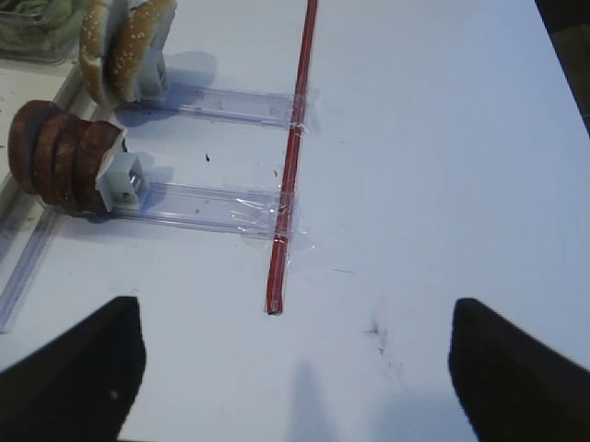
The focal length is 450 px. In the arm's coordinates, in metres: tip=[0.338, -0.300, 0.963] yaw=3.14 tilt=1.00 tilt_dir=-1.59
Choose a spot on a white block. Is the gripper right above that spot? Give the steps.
White block: pixel (121, 180)
Going straight down, the gripper lands at: (283, 436)
Gap right in the image ≈ -0.112 m
Gap up in the image ≈ 0.148 m
Image right, in the arm's axes = (cos(yaw), sin(yaw)) = (cos(3.14), sin(3.14)) = (-1.000, 0.002)
Image up, in the arm's axes = (-sin(yaw), cos(yaw)) = (-0.002, -1.000)
Move = gap right · image right + gap up · image up = -0.112 · (-1.000, 0.002) + 0.148 · (-0.002, -1.000) = (0.112, -0.148) m
New position = tip + move = (0.338, -0.300) + (0.112, -0.148) = (0.450, -0.448) m
Length of the move = √(0.112² + (-0.148)²) = 0.186 m
Lined up (within 0.02 m)? 0.186 ≥ 0.02, so no
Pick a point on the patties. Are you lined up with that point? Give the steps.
Patties: pixel (60, 152)
Going straight down, the gripper lands at: (283, 436)
Gap right in the image ≈ -0.144 m
Gap up in the image ≈ 0.152 m
Image right, in the arm's axes = (cos(yaw), sin(yaw)) = (cos(3.14), sin(3.14)) = (-1.000, 0.002)
Image up, in the arm's axes = (-sin(yaw), cos(yaw)) = (-0.002, -1.000)
Move = gap right · image right + gap up · image up = -0.144 · (-1.000, 0.002) + 0.152 · (-0.002, -1.000) = (0.144, -0.152) m
New position = tip + move = (0.338, -0.300) + (0.144, -0.152) = (0.482, -0.452) m
Length of the move = √(0.144² + (-0.152)²) = 0.209 m
Lined up (within 0.02 m)? 0.209 ≥ 0.02, so no
